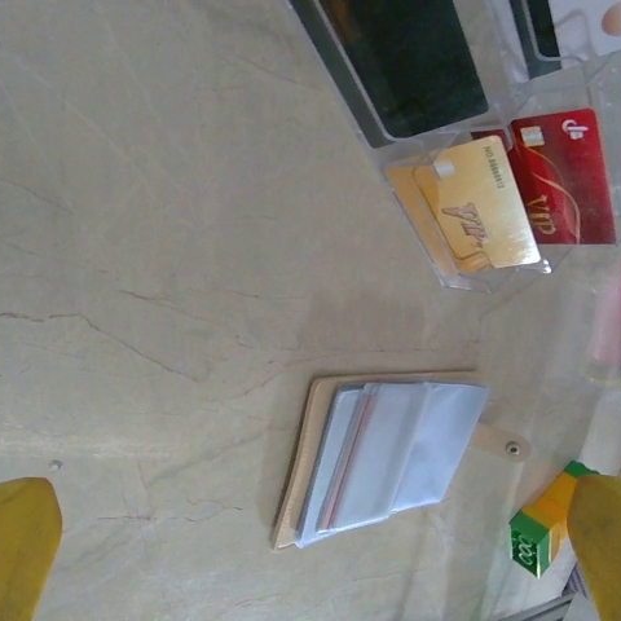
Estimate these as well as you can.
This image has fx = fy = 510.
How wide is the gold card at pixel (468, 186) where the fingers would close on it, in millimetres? 42 millimetres
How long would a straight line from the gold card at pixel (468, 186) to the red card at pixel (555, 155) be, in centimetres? 4.0 centimetres
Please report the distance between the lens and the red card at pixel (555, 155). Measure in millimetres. 232 millimetres
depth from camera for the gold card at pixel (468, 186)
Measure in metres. 0.241 metres
